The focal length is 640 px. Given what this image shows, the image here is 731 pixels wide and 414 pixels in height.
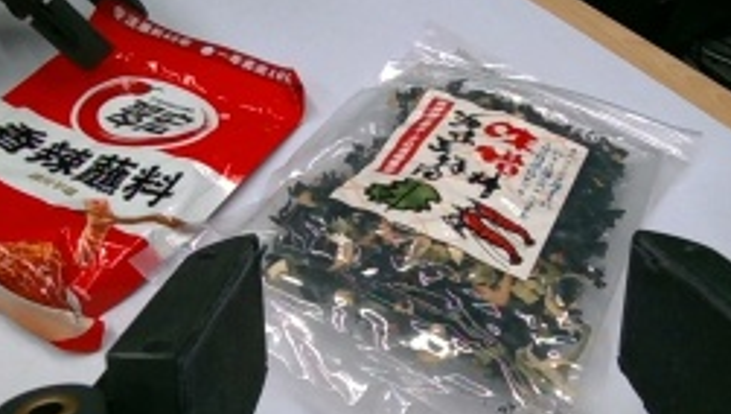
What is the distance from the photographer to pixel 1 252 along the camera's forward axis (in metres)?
0.271

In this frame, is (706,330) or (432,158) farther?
(432,158)

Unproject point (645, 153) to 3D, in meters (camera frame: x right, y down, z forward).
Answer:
(0.163, -0.031, 0.363)

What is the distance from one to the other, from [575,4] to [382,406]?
0.440 metres

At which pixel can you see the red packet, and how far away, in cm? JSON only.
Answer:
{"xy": [71, 190], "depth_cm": 31.6}

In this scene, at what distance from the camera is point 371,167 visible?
1.076ft

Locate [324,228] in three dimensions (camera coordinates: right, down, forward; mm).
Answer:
(-18, 10, 293)

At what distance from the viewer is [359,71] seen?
42.8cm

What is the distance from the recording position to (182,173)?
330mm

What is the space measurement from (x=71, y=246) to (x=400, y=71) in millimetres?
227

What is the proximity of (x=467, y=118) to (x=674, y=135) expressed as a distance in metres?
0.134

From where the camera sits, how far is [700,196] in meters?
0.358

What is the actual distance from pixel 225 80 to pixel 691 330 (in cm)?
35.6

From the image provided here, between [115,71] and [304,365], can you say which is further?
[115,71]

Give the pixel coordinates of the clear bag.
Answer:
(452, 246)

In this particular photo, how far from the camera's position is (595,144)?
362 mm

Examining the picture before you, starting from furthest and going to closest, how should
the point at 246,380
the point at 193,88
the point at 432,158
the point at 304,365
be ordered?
the point at 193,88
the point at 432,158
the point at 304,365
the point at 246,380

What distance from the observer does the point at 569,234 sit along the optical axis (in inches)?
11.77

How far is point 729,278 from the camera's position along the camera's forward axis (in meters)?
0.079
